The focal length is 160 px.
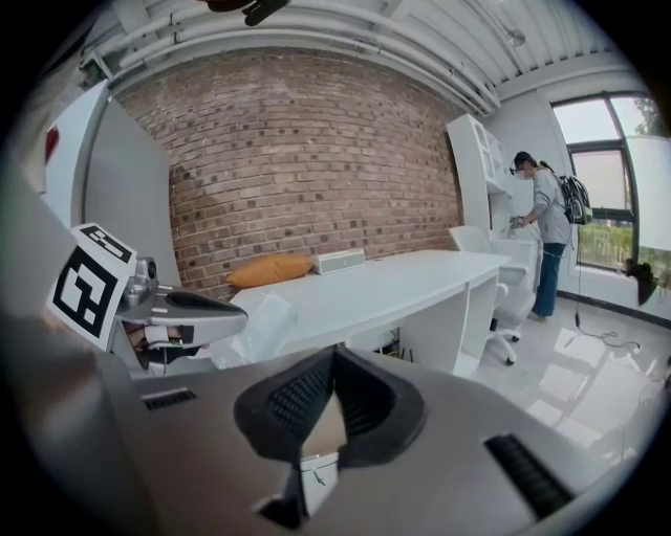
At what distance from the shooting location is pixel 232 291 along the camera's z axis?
29.27 inches

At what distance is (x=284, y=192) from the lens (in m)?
0.76

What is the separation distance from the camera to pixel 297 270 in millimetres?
674

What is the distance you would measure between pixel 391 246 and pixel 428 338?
61.0 cm

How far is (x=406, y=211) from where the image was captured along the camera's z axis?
1.03 meters

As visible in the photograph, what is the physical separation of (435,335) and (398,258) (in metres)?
0.47

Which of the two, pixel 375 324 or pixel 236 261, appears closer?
pixel 375 324

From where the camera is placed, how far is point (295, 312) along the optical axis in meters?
0.18

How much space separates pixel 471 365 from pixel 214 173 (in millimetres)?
1846

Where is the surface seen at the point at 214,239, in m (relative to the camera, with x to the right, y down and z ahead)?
(-0.620, -0.156, 0.678)

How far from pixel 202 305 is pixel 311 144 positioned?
974mm

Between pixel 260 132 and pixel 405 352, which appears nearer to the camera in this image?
pixel 260 132

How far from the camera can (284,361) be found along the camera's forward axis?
0.08 m

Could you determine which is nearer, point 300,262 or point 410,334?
point 300,262

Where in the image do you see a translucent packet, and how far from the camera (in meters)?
[256,327], 0.162 meters

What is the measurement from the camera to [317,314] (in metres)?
0.34

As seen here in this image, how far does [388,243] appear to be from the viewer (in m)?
1.01

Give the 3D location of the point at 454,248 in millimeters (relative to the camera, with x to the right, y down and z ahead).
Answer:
(1102, -201, 1286)
